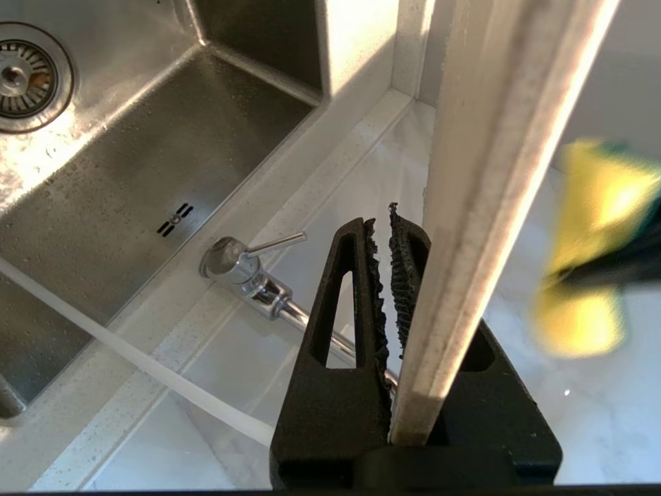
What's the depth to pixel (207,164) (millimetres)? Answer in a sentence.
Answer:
Measured from the camera, pixel (207,164) is 569 millimetres away.
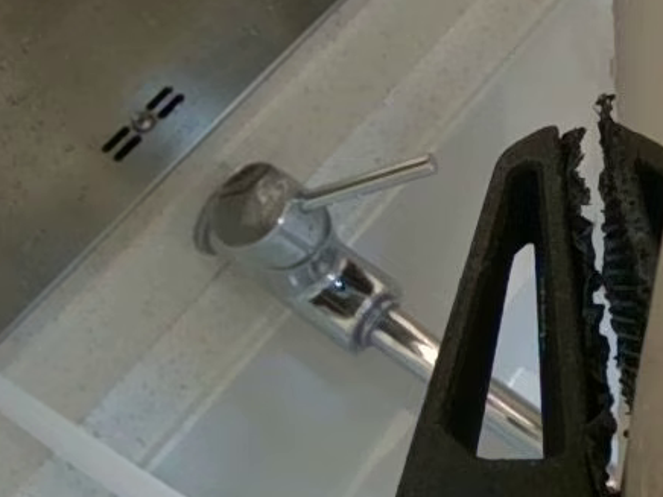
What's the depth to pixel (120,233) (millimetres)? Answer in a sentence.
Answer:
Measured from the camera, pixel (120,233) is 529 millimetres away.
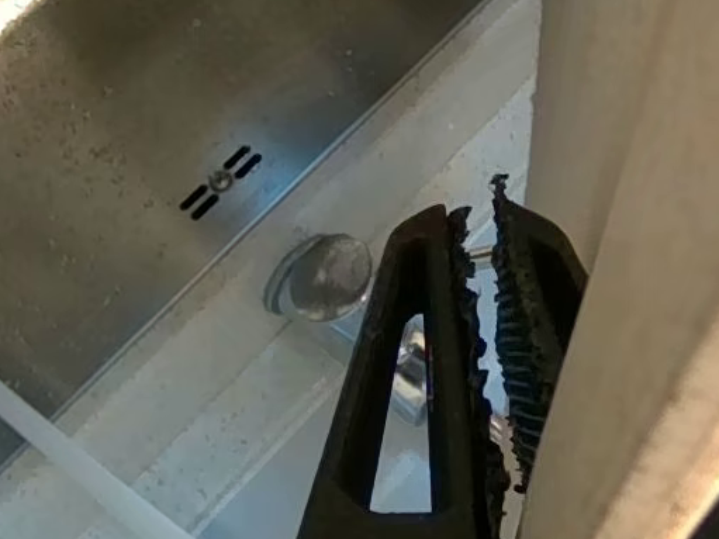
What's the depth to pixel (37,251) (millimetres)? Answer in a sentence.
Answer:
Measured from the camera, pixel (37,251) is 484 millimetres away.
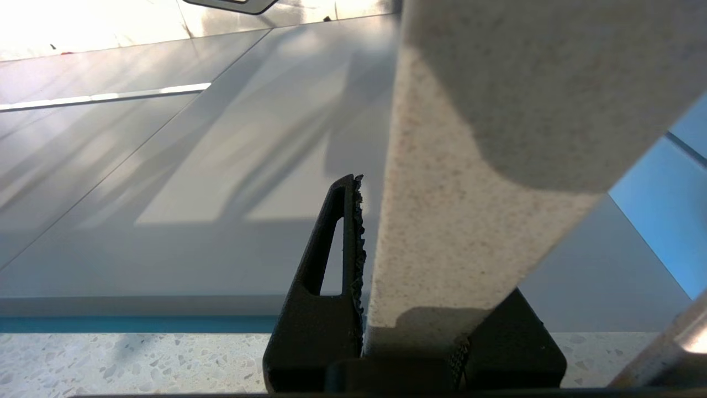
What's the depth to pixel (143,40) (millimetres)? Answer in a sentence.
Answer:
Measured from the camera, pixel (143,40) is 840 millimetres away.
